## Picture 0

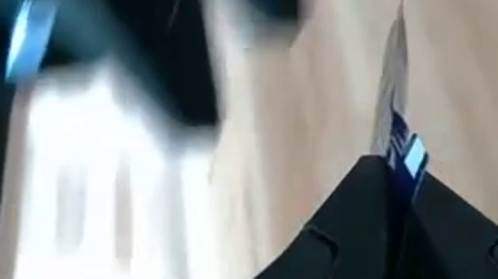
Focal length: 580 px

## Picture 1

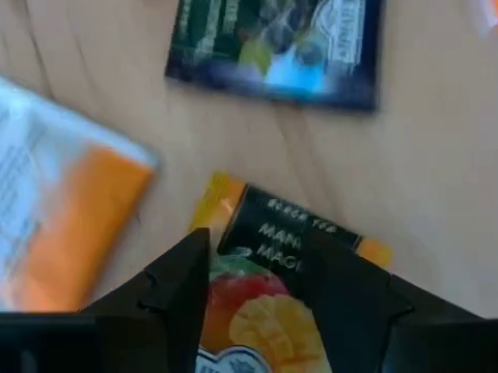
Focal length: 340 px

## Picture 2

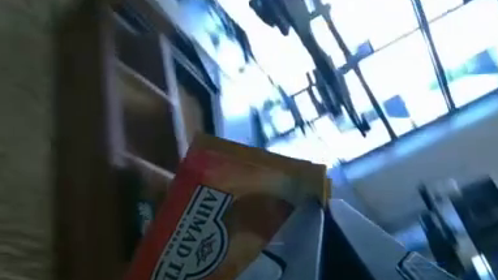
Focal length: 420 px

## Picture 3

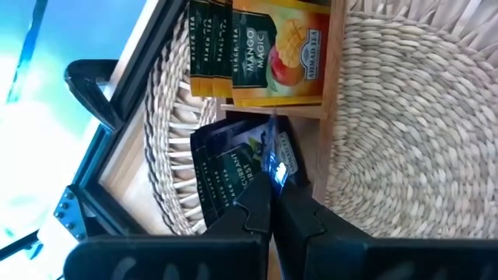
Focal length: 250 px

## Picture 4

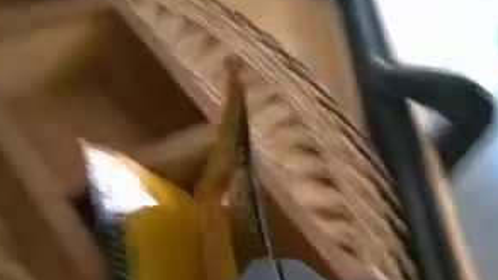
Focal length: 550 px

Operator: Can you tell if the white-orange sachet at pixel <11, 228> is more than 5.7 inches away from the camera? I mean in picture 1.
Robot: No.
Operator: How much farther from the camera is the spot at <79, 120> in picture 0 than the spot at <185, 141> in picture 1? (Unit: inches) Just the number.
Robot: 14
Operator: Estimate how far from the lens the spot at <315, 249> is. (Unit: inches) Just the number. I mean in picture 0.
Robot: 3
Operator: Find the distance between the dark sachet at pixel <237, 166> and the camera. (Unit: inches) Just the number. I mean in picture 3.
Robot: 6
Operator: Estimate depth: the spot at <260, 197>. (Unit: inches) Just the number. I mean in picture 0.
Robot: 13
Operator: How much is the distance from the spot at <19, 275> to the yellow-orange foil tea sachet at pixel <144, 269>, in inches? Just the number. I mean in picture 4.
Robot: 3
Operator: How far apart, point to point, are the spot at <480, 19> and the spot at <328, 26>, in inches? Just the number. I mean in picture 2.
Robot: 54
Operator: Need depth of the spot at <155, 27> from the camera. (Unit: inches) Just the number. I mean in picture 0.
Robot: 5
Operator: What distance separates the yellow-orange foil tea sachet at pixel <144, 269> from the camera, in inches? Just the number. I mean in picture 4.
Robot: 6
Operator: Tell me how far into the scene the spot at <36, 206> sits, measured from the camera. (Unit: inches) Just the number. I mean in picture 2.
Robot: 10
